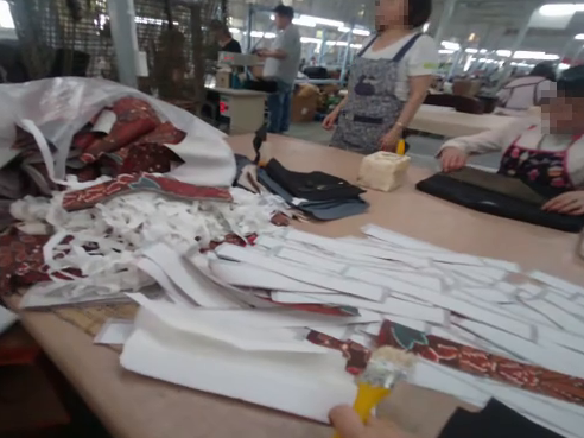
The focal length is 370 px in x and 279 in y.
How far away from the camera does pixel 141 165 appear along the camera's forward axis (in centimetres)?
66.1

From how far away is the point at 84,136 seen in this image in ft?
2.057

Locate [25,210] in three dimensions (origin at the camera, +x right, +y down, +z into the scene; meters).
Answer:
(-0.453, -0.019, 0.613)

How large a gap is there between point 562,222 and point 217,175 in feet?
2.787

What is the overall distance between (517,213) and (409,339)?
685 mm

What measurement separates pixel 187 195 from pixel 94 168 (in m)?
0.206

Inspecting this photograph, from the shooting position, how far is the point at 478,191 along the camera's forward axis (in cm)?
104.6

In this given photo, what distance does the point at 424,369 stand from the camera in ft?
1.502

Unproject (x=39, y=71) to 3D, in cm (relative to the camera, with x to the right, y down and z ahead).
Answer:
(-95.7, -74.6, 135.8)

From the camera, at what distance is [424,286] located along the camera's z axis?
60.4 cm

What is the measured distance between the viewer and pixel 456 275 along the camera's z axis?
0.653 m

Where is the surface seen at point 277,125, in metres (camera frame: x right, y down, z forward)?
(-0.176, -1.463, 4.330)

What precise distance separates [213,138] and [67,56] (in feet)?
3.549

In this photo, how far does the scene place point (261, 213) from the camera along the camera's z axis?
2.371ft

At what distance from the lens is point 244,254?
62.1 centimetres

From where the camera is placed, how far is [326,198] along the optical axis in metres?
0.901

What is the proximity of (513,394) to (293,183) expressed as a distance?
0.697 meters
